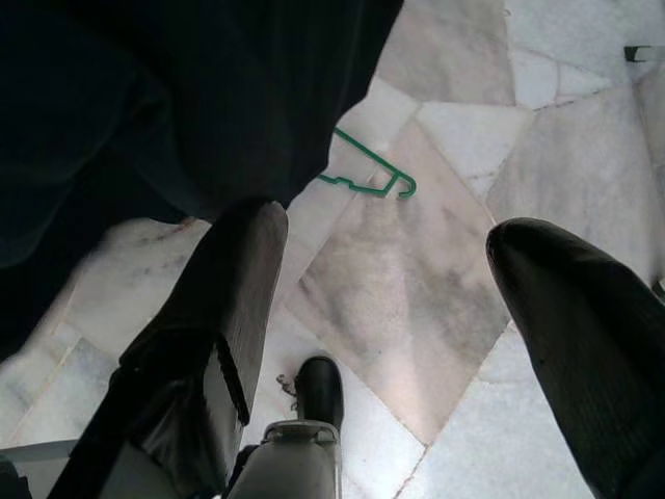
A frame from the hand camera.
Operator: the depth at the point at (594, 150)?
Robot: It's about 68.9 cm away.
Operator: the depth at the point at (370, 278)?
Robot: It's about 66.4 cm away.
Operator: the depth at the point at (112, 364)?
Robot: It's about 65.9 cm away.
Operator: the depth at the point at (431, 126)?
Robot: It's about 69.6 cm away.
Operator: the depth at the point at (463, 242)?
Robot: It's about 67.1 cm away.
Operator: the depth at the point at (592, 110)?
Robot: It's about 69.7 cm away.
